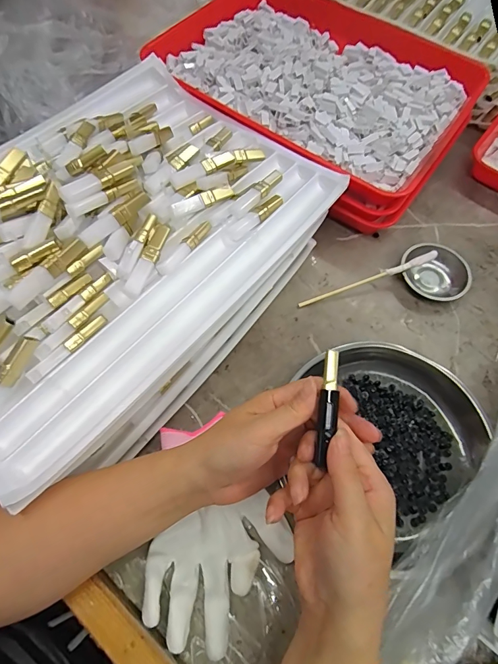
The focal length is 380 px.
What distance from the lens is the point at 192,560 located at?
324mm

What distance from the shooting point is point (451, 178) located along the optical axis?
54.8 cm

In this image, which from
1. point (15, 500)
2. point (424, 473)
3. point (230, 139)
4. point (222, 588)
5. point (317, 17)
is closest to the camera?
point (15, 500)

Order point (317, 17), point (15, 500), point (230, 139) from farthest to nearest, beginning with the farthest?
point (317, 17)
point (230, 139)
point (15, 500)

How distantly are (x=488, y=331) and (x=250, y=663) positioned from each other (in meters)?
0.406

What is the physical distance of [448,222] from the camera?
20.29 inches

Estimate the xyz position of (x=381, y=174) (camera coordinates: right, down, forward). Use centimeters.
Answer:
(15.7, -18.6, 45.3)

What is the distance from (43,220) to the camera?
338 millimetres

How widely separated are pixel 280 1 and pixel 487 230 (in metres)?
0.479

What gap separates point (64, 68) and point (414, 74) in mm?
477

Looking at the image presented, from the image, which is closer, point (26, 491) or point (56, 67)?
point (26, 491)

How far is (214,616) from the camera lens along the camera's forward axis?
0.303 metres

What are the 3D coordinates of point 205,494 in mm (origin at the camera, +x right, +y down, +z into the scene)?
(-32, 118, 279)

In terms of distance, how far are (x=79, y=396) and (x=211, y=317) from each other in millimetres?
123

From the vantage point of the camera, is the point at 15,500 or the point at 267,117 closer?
the point at 15,500

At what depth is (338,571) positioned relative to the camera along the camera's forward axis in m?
0.220

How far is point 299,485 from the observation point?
0.845ft

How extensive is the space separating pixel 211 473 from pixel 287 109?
44.0 cm

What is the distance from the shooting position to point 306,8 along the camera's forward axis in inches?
23.16

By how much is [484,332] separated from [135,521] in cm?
41.4

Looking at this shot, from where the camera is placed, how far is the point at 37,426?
0.290 metres

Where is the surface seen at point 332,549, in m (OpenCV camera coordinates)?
(0.049, 0.127, 0.224)

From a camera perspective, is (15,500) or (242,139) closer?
(15,500)
